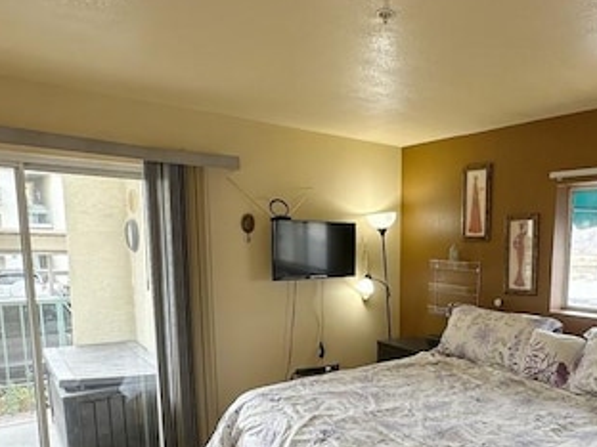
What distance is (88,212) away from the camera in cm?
351

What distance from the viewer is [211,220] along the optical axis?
3.63 metres

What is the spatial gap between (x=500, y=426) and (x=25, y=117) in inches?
115

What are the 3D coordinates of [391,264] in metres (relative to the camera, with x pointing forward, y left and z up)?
(4.44, -0.87, -0.39)

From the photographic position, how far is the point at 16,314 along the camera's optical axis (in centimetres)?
316

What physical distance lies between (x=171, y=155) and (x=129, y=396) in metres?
1.65

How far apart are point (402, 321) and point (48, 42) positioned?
3.16m

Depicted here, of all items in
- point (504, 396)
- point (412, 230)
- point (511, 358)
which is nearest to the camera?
point (504, 396)

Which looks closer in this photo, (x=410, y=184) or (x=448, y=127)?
(x=448, y=127)

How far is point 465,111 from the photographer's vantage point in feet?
10.7

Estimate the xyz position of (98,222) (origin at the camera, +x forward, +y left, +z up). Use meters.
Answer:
(3.55, 1.21, -0.04)

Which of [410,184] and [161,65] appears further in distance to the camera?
[410,184]

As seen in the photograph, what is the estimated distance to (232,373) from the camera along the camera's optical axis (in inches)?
143

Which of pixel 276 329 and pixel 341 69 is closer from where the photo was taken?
pixel 341 69

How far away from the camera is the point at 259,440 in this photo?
226 centimetres

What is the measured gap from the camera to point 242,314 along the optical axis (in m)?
3.70

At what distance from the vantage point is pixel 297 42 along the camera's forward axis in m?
2.35

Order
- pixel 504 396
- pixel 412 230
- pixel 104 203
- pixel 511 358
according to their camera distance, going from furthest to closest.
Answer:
pixel 412 230 → pixel 104 203 → pixel 511 358 → pixel 504 396

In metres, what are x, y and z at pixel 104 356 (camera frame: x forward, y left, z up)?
(3.54, 1.25, -0.92)

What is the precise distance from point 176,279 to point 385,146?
7.02ft

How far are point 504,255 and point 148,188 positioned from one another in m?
2.43

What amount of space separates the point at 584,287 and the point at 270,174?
238 cm

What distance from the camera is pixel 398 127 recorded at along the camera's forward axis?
3.77 metres
